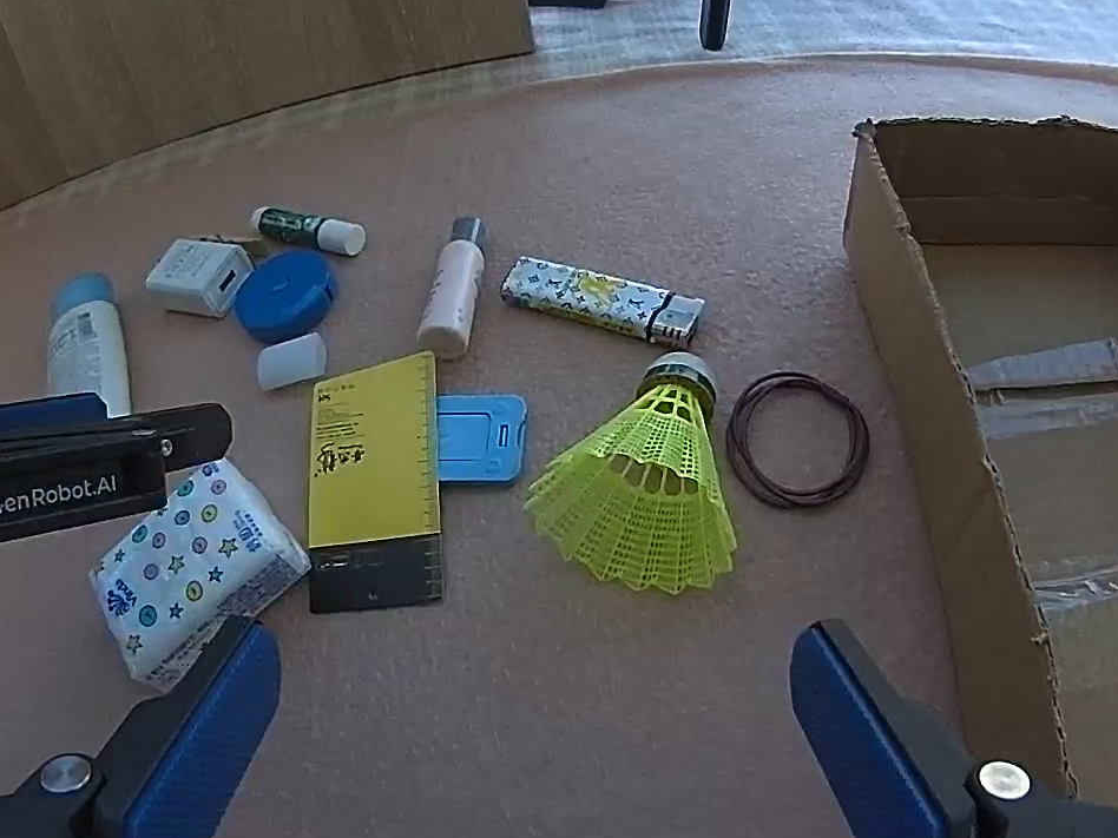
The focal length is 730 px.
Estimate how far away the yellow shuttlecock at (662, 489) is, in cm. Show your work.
True size ≈ 5.4 cm
Edges: (601, 426), (731, 560)
Size in pixels = √((731 - 601)² + (560 - 426)²) = 187 px
Depth = focal length × true size / size in pixels = 730 × 5.4 / 187 = 21.1 cm
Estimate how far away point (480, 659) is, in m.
0.223
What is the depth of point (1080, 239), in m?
0.258
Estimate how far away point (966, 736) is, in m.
0.174
